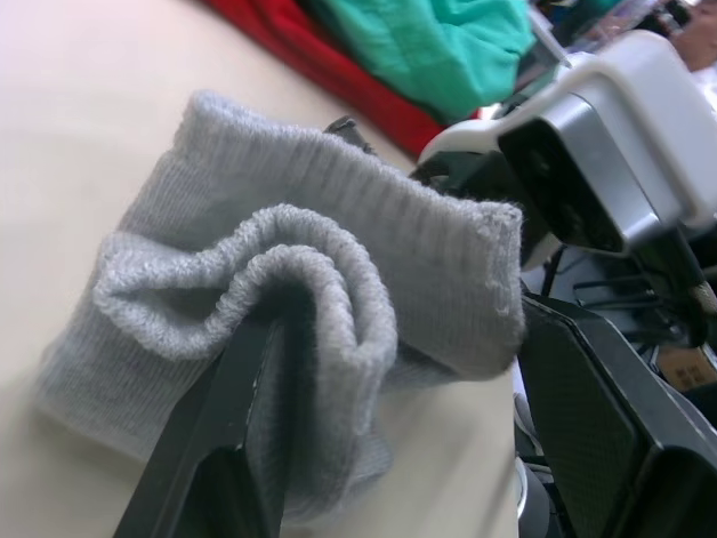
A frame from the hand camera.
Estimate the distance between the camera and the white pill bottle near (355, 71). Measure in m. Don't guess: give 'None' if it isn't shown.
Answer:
None
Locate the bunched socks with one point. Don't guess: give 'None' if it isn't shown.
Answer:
(336, 322)
